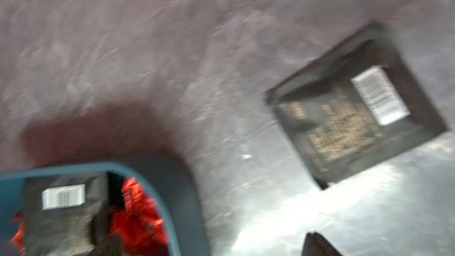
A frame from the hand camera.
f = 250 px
Query: Is the black packet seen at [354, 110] to be moved right or left in the image to line up with the gripper, which stays still?
Result: left
Query: In the image, which vertical direction moves the gripper away from the white barcode label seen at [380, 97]?
Result: down
Query: Is the gripper located left or right of the white barcode label in the camera view?
Result: left
Query: If the gripper travels 5.2 cm the way it's pointing, do its fingertips pass the point level with the black packet? Return a boolean.
Result: false
